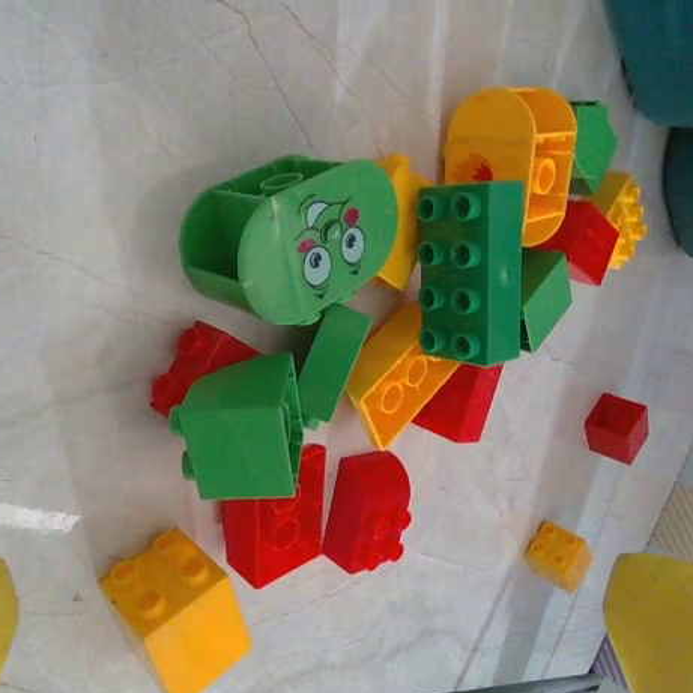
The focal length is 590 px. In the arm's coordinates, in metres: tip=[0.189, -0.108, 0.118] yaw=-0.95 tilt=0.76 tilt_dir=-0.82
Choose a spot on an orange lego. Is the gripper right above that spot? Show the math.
Orange lego: pixel (170, 593)
Going straight down, the gripper lands at: (52, 395)
Gap right in the picture ~ 0.016 m
Gap up in the picture ~ -0.065 m
Picture right, in the arm's axes = (cos(yaw), sin(yaw)) = (cos(-0.95), sin(-0.95)) = (0.582, -0.813)
Picture up, in the arm's axes = (-sin(yaw), cos(yaw)) = (0.813, 0.582)
Move = gap right * picture right + gap up * picture up = 0.016 * (0.582, -0.813) + (-0.065) * (0.813, 0.582) = (-0.044, -0.051) m
Goal = tip + move = (0.189, -0.108) + (-0.044, -0.051) = (0.145, -0.159) m
Length of the move = sqrt((-0.044)**2 + (-0.051)**2) = 0.067 m
Lined up (within 0.02 m)? 0.067 >= 0.02, so no
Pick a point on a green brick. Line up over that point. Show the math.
Green brick: pixel (471, 224)
Going straight down, the gripper lands at: (52, 395)
Gap right in the picture ~ 0.129 m
Gap up in the picture ~ 0.038 m
Picture right, in the arm's axes = (cos(yaw), sin(yaw)) = (cos(-0.95), sin(-0.95)) = (0.582, -0.813)
Picture up, in the arm's axes = (-sin(yaw), cos(yaw)) = (0.813, 0.582)
Move = gap right * picture right + gap up * picture up = 0.129 * (0.582, -0.813) + 0.038 * (0.813, 0.582) = (0.106, -0.083) m
Goal = tip + move = (0.189, -0.108) + (0.106, -0.083) = (0.295, -0.191) m
Length of the move = sqrt(0.106**2 + (-0.083)**2) = 0.135 m
Lined up to begin with (within 0.02 m)? 0.135 >= 0.02, so no
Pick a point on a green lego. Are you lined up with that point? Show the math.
Green lego: pixel (280, 241)
Going straight down, the gripper lands at: (52, 395)
Gap right in the picture ~ 0.054 m
Gap up in the picture ~ 0.040 m
Picture right, in the arm's axes = (cos(yaw), sin(yaw)) = (cos(-0.95), sin(-0.95)) = (0.582, -0.813)
Picture up, in the arm's axes = (-sin(yaw), cos(yaw)) = (0.813, 0.582)
Move = gap right * picture right + gap up * picture up = 0.054 * (0.582, -0.813) + 0.040 * (0.813, 0.582) = (0.064, -0.021) m
Goal = tip + move = (0.189, -0.108) + (0.064, -0.021) = (0.253, -0.129) m
Length of the move = sqrt(0.064**2 + (-0.021)**2) = 0.067 m
Lined up (within 0.02 m)? 0.067 >= 0.02, so no
